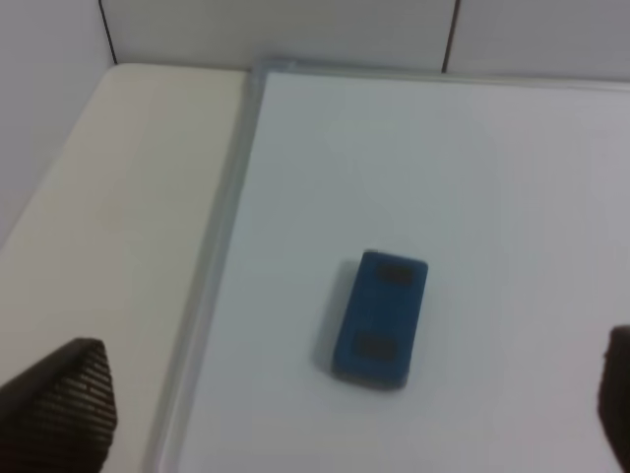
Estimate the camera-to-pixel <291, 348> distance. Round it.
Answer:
Approx. 45 centimeters
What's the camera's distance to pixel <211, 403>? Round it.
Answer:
Approx. 42 centimeters
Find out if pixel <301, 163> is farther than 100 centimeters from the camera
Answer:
No
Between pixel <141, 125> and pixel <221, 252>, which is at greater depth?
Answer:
Pixel <141, 125>
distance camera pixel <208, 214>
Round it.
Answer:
Approx. 55 centimeters
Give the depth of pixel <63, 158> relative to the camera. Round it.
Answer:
Approx. 60 centimeters
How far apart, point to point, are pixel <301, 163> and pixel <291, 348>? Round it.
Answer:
Approx. 21 centimeters
